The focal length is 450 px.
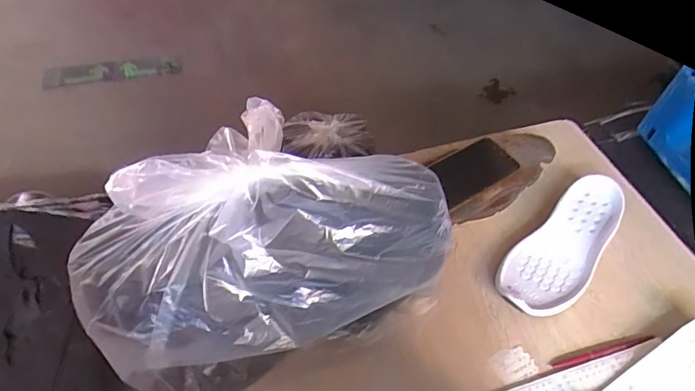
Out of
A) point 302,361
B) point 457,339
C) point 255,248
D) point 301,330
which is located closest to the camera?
point 255,248

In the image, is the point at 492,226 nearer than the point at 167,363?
No

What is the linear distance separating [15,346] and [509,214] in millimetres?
1128

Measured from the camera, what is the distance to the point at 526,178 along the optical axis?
66.1 centimetres

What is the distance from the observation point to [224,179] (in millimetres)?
294

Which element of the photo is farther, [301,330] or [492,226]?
[492,226]

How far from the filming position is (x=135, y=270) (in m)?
0.332

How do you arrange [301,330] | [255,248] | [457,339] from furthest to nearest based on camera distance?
[457,339] → [301,330] → [255,248]

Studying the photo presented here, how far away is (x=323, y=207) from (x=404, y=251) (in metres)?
0.090

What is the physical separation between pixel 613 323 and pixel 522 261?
13.3 centimetres

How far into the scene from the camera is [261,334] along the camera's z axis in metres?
0.350

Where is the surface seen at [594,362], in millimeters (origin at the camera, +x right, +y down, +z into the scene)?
(295, 200, 541)

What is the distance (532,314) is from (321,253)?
328 millimetres

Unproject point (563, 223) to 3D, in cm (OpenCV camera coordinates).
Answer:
(30.8, 4.0, 64.6)

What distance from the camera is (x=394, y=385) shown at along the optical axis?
1.650ft

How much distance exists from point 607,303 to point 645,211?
17.1cm

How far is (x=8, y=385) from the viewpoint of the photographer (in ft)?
3.350

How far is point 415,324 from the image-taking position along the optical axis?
0.503 metres

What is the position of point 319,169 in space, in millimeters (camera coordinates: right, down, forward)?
(-21, -20, 341)

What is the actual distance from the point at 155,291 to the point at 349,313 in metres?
0.148

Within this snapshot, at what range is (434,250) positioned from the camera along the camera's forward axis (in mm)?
403

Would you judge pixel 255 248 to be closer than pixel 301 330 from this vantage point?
Yes

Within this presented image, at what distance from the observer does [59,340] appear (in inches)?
42.80
